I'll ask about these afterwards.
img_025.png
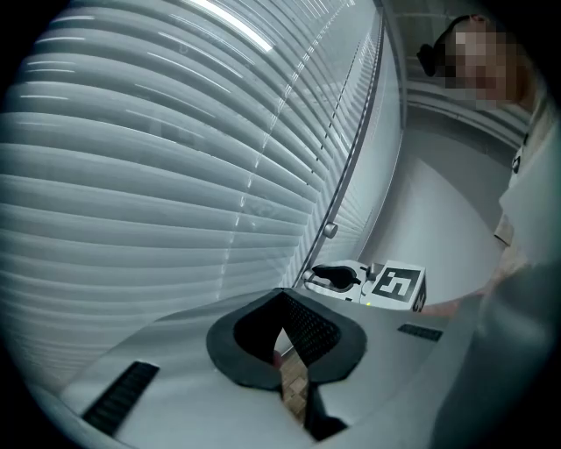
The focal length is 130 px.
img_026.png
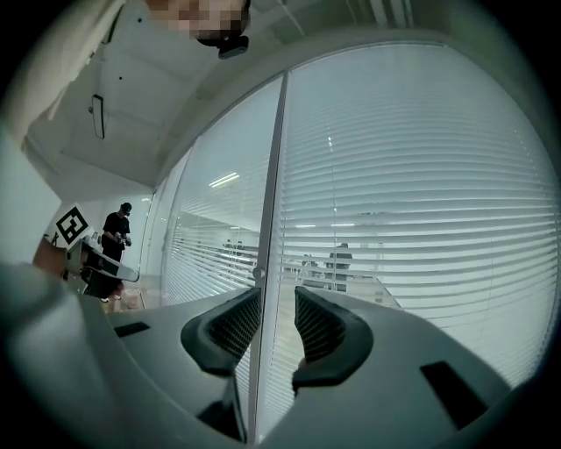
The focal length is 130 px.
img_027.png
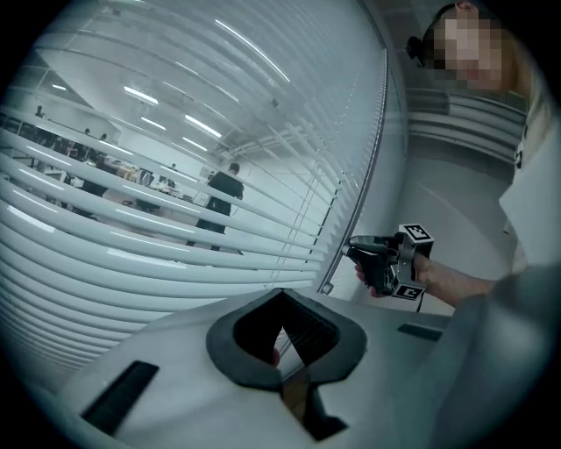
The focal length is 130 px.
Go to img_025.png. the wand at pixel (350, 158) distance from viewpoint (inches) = 9.1
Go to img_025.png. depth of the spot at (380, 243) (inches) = 50.4
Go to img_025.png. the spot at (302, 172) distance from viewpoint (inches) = 7.9
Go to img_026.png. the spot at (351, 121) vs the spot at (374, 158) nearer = spot at (374, 158)
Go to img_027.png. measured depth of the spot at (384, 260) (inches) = 8.8
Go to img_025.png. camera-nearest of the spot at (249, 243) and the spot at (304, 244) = spot at (249, 243)
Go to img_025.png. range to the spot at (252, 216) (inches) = 6.7
